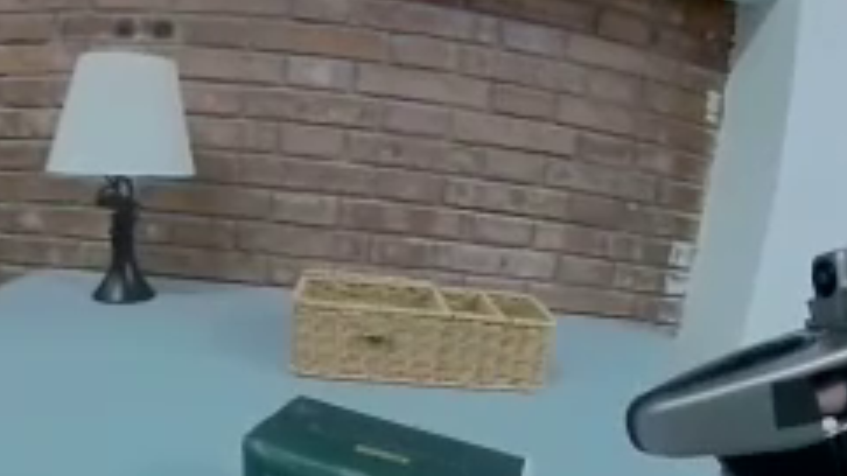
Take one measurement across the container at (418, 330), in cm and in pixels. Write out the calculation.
Actual span ≈ 29.8 cm
Edges: (293, 323), (555, 343)
Apparent span = sqrt((555 - 293)^2 + (343 - 323)^2) = 263 px
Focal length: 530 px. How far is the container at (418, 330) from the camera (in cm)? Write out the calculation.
Depth = focal length * actual span / apparent span = 530 * 29.8 / 263 = 60.1 cm
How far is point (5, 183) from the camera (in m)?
0.807
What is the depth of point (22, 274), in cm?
85.2
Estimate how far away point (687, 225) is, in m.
1.013
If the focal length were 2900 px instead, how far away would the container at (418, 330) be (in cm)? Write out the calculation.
Depth = focal length * actual span / apparent span = 2900 * 29.8 / 263 = 328.6 cm
